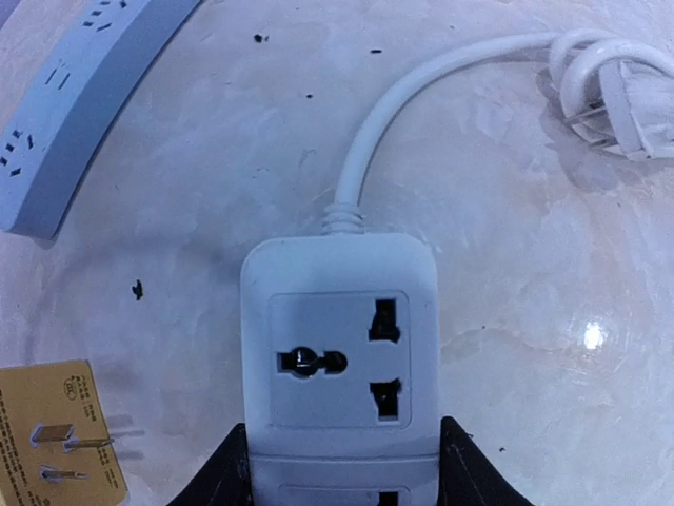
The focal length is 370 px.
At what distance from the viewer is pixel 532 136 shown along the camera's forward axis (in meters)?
0.122

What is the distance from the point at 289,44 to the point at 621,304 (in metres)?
0.165

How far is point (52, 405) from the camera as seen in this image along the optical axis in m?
0.093

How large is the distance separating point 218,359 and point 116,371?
0.045 metres

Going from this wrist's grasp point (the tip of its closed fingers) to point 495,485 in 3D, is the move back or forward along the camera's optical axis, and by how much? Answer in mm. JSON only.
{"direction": "back", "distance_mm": 34}

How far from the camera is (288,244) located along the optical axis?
0.091 m

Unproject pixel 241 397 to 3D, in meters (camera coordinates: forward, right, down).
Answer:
(0.116, -0.032, 0.048)

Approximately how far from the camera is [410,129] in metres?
0.126

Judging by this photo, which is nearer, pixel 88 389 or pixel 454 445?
pixel 454 445

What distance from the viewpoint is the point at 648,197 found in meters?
0.115

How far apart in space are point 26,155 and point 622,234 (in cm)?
23.6

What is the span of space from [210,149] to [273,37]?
56mm

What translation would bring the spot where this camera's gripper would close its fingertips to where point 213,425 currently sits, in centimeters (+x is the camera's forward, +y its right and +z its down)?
(2.1, -4.5, 0.9)

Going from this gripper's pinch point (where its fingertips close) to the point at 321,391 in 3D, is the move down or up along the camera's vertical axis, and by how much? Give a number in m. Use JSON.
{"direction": "up", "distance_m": 0.019}

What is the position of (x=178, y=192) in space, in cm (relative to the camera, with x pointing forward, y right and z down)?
(12.9, -5.9, -2.3)

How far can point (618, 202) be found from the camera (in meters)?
0.116

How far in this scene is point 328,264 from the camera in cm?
8.8

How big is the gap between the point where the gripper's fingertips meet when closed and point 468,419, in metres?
0.044

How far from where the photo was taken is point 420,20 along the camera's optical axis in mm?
133

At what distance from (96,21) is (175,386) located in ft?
0.511

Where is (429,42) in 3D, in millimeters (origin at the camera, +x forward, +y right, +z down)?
(131, 37, -85)

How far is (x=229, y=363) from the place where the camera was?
11.8 centimetres

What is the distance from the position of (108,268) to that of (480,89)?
6.29 inches

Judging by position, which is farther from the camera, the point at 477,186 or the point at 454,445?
the point at 477,186
